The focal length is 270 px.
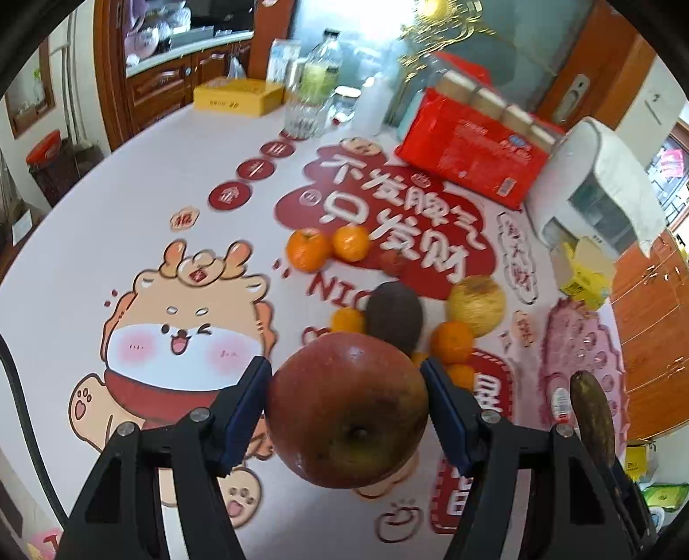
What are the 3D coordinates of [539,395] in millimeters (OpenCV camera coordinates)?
(258, 148, 267)

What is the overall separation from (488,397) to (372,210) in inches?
10.96

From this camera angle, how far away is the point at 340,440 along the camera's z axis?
0.078m

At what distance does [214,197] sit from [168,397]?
245 mm

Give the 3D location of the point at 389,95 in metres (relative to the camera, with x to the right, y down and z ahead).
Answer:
(0.087, -0.355, 0.434)

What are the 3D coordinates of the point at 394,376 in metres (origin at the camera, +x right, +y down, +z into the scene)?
(0.017, 0.033, 0.087)

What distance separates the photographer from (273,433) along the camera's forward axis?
0.277 ft

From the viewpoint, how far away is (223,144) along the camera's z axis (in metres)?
0.382

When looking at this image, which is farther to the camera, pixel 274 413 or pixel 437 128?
pixel 437 128

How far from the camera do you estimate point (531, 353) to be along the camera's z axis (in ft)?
0.987

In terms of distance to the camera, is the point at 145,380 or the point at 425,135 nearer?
the point at 145,380

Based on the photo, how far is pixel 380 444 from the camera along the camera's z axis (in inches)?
3.19

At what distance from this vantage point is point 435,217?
1.296 feet

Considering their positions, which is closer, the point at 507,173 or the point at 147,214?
the point at 147,214

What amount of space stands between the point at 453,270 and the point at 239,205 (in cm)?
28.8

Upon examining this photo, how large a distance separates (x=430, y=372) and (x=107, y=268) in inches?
13.09

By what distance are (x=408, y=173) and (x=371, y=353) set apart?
1.405 feet

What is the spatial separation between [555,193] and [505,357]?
35.9cm

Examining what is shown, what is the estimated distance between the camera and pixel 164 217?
278 millimetres

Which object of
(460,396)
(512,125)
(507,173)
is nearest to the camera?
(460,396)

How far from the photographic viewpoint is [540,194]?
0.447 m

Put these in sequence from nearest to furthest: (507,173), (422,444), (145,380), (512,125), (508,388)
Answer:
(145,380), (422,444), (508,388), (512,125), (507,173)

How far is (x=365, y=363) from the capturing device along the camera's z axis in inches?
3.44
